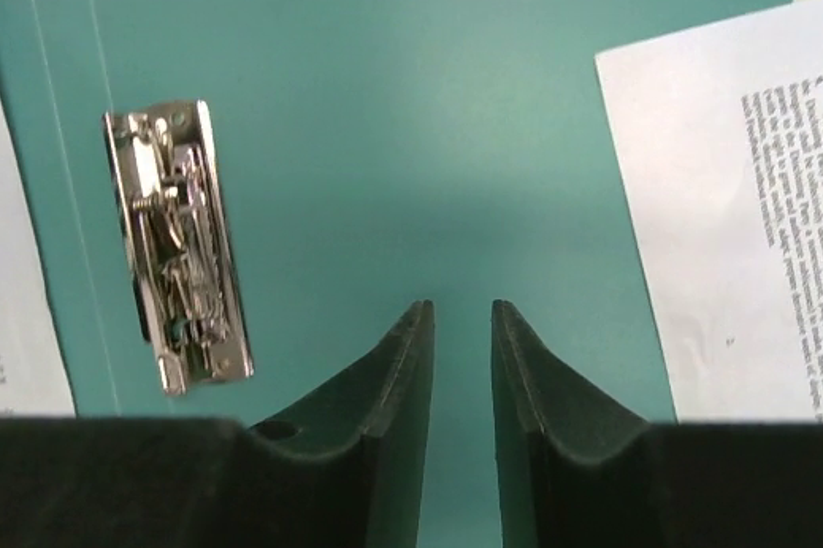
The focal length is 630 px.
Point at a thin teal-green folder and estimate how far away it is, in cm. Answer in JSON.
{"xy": [387, 22], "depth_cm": 20.9}
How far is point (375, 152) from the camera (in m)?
0.214
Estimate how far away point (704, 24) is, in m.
0.205
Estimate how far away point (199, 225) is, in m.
0.217
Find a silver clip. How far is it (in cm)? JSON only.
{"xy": [160, 151], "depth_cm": 21.5}
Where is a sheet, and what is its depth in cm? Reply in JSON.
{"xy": [795, 138], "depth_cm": 20.8}
